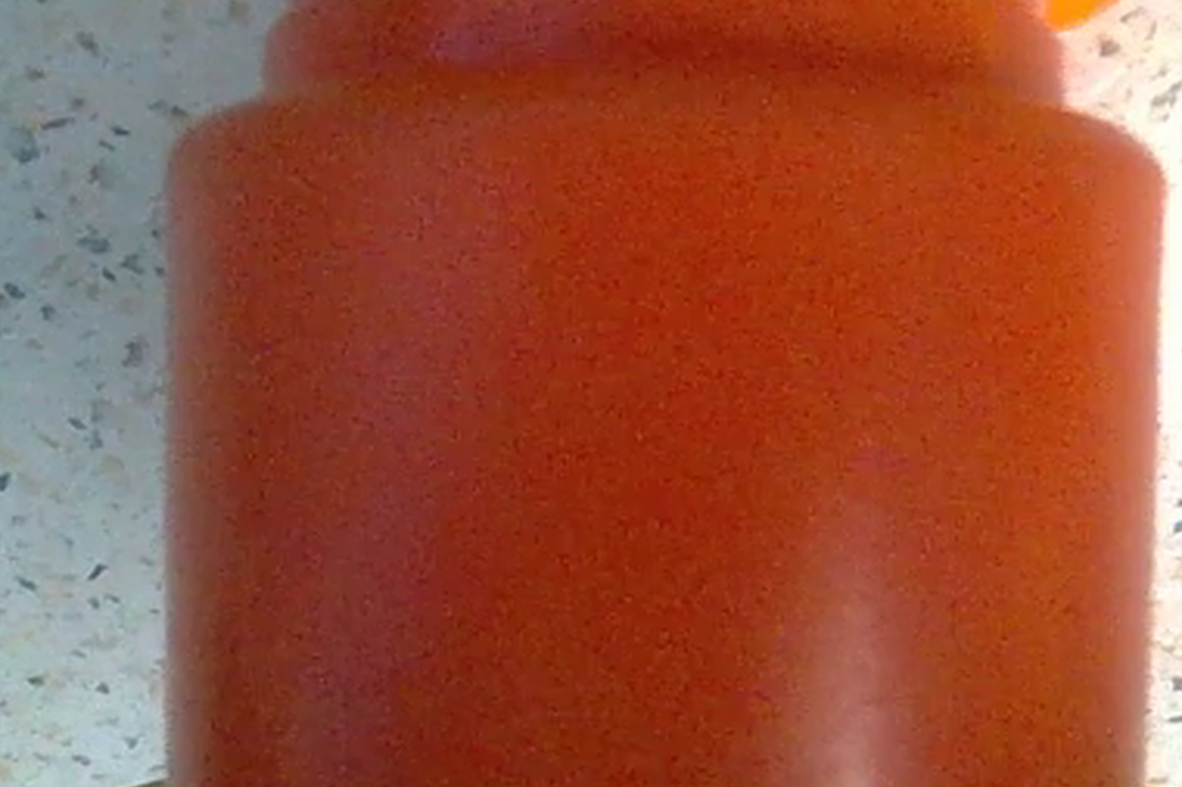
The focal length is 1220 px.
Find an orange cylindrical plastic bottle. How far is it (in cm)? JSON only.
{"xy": [667, 272], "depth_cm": 4.9}
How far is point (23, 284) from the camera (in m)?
0.13
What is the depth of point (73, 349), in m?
0.13
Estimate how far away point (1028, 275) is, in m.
0.05
